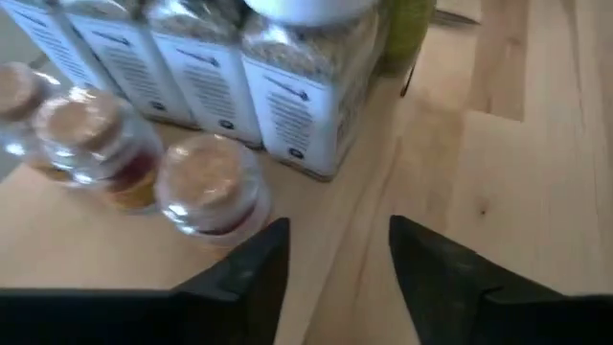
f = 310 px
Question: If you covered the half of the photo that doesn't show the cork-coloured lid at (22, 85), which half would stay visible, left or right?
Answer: left

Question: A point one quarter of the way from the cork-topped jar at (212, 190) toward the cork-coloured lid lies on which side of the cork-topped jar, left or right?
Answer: left

